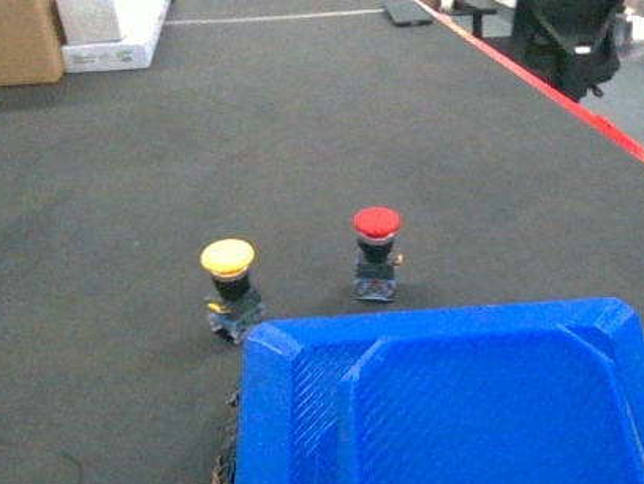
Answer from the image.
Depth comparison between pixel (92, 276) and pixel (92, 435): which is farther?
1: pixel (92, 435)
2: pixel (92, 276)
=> 2
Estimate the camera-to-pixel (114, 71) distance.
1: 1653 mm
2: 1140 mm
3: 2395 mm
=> 2
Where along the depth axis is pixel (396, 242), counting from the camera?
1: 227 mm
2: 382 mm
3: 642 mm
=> 3
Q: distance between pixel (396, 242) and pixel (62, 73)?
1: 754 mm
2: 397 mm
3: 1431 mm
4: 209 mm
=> 1
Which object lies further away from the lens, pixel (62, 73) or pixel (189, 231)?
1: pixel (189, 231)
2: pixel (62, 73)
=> 2
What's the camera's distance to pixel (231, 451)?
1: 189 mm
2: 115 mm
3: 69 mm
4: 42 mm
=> 3
